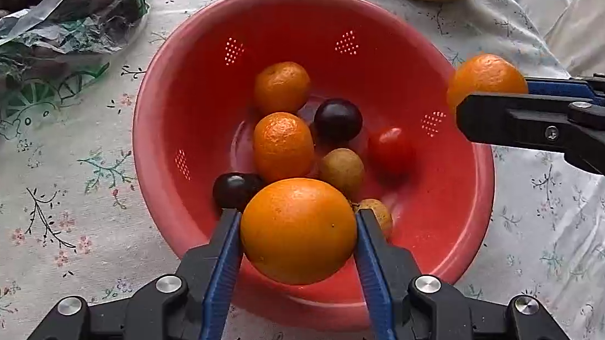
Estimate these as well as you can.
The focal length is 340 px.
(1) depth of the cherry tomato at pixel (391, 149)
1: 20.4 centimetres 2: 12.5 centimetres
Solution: 1
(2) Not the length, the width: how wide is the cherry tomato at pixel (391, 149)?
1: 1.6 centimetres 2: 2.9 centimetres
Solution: 2
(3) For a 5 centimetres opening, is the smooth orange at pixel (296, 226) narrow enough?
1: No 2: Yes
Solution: 2
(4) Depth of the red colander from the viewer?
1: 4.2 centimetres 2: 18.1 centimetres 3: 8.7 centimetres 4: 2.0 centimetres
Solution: 2
